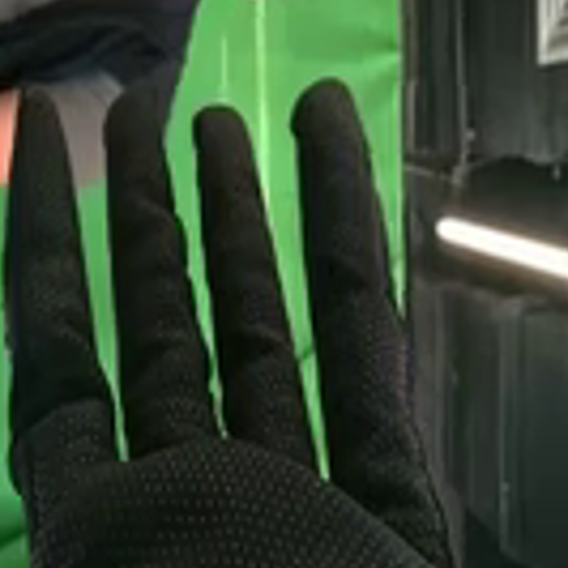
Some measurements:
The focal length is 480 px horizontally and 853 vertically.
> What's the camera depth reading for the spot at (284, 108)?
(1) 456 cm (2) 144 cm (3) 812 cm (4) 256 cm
2
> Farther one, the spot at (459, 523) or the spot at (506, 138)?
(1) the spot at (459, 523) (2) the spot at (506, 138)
1
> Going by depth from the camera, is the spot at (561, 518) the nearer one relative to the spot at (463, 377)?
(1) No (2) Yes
2
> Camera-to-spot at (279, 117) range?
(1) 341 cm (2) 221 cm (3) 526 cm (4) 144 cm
4
